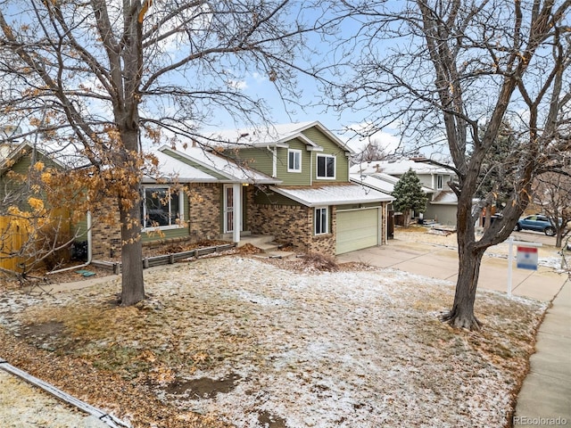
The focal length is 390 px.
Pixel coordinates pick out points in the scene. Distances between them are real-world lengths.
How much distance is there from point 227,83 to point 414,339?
6403mm

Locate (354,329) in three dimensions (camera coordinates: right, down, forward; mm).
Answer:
(1372, 2292, 7734)

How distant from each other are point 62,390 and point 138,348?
147 cm

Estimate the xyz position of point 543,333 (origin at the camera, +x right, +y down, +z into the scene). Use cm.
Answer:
(572, 264, 864)

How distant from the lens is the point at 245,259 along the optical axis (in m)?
13.6

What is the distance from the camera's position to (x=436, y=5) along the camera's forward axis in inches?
281

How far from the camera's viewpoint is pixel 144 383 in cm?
525

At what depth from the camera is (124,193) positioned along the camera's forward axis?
23.1ft

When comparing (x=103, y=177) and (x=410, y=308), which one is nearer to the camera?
(x=103, y=177)

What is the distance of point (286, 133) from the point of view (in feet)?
57.2

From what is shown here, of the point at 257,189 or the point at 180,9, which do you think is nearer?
the point at 180,9

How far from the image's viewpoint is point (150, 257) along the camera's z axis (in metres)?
12.6

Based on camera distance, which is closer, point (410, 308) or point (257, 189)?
point (410, 308)

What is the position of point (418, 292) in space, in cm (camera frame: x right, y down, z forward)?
(377, 223, 1102)

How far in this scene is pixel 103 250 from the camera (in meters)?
12.1

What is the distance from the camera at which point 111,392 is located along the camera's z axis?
4.91 metres

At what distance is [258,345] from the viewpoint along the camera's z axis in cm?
669

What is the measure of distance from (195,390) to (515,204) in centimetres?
617

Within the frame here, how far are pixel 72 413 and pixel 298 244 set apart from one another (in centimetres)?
1265

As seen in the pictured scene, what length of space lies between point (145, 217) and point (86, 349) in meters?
2.93

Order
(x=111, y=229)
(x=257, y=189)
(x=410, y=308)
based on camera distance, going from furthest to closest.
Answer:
(x=257, y=189) → (x=111, y=229) → (x=410, y=308)

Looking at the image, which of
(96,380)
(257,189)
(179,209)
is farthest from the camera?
(257,189)

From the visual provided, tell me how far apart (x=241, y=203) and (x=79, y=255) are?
6.68m
